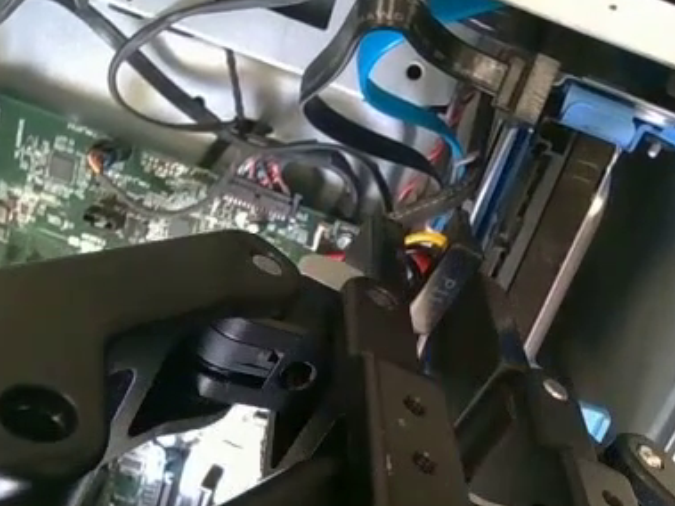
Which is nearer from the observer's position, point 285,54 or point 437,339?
point 437,339

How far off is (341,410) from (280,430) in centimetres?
2.2

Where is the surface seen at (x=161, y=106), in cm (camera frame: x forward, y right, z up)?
(32.5, -7.7, 6.4)

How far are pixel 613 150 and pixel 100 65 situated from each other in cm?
24.1

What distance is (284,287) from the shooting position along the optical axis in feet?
0.348

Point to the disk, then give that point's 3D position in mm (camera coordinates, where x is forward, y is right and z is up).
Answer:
[563,243], at (171, 56, 2)

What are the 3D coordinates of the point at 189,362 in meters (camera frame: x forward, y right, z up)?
(0.101, -0.021, -0.016)

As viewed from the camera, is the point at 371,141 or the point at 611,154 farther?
the point at 371,141

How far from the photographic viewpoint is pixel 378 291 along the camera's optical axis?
0.117m

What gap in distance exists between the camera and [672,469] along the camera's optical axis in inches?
4.24

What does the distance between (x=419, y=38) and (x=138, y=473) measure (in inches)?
12.28

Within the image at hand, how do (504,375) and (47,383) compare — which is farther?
(504,375)

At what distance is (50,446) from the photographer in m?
0.067

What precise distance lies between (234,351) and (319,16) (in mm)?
141

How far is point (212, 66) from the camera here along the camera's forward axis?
317 millimetres

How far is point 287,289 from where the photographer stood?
4.17 inches

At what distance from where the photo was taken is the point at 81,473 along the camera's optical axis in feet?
0.219

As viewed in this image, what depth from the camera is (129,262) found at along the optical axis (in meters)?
0.095
